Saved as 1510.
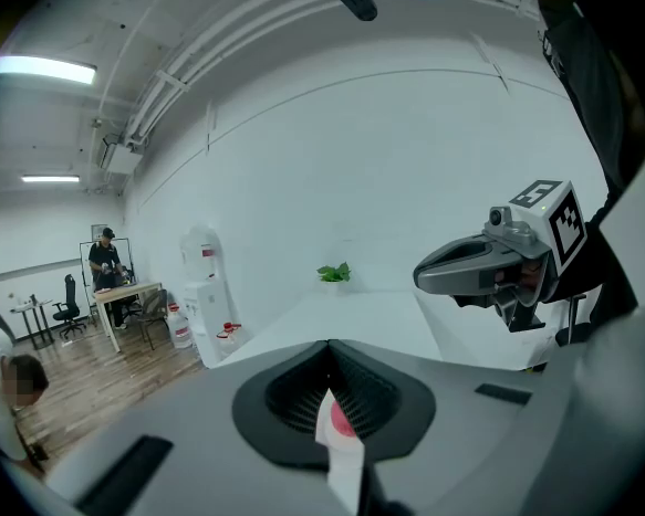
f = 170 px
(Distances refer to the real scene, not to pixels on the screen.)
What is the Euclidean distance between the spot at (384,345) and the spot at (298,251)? about 79.6cm
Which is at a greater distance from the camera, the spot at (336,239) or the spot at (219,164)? the spot at (219,164)
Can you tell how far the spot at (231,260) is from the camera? about 132.5cm
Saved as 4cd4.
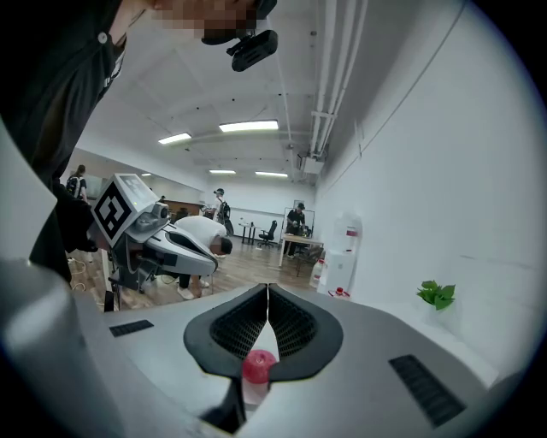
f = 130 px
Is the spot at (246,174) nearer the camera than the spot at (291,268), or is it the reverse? the spot at (291,268)
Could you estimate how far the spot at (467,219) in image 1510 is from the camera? about 72.9cm
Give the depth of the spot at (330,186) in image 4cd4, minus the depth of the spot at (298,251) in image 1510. 189.2cm
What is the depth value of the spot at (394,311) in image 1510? about 66.7cm
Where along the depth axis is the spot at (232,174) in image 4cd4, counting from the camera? about 521.3cm
